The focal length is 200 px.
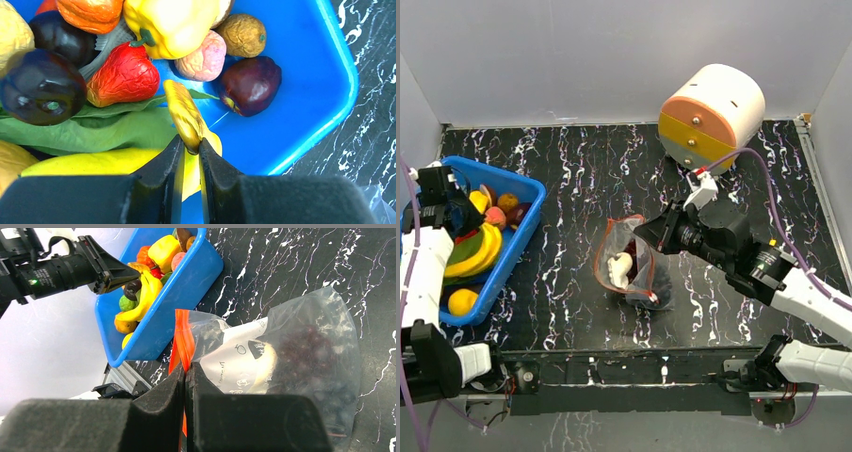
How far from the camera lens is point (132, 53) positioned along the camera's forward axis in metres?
0.187

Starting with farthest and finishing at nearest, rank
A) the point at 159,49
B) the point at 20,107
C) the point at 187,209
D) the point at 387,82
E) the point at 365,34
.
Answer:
1. the point at 387,82
2. the point at 365,34
3. the point at 187,209
4. the point at 159,49
5. the point at 20,107

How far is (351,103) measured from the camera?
201mm

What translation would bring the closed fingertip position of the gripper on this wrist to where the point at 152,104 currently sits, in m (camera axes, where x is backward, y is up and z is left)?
(-0.073, 0.029, 0.044)

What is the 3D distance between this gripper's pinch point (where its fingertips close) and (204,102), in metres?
0.147

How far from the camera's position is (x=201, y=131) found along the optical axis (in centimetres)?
13.6

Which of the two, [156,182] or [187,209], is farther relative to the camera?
[187,209]

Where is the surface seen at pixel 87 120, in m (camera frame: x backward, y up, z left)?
(-0.206, -0.007, 0.110)

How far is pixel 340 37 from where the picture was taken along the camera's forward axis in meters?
0.184

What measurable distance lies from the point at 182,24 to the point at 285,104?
0.158 m

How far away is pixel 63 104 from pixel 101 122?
0.051 meters

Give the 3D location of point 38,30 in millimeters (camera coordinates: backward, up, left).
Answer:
(-182, 77, 143)

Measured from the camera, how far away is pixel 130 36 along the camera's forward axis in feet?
0.729

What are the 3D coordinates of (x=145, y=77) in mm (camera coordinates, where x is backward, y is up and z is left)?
(-192, 35, 47)

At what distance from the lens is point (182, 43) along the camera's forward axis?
0.606ft

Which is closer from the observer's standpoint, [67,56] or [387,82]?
[67,56]

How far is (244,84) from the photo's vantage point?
233mm

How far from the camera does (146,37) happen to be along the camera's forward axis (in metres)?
0.189

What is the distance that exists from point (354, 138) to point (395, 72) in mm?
143

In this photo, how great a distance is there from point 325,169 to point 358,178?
9.1 cm

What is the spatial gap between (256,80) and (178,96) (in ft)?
0.404

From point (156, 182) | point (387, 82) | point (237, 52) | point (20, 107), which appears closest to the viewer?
point (156, 182)

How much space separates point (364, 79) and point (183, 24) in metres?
0.366

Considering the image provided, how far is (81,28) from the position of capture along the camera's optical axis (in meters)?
0.173

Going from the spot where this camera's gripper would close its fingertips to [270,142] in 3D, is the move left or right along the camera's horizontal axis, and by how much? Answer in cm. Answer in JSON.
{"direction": "right", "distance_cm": 8.5}

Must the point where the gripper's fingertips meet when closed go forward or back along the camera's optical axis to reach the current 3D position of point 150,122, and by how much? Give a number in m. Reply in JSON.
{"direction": "forward", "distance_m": 0.054}

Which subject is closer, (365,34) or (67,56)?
(67,56)
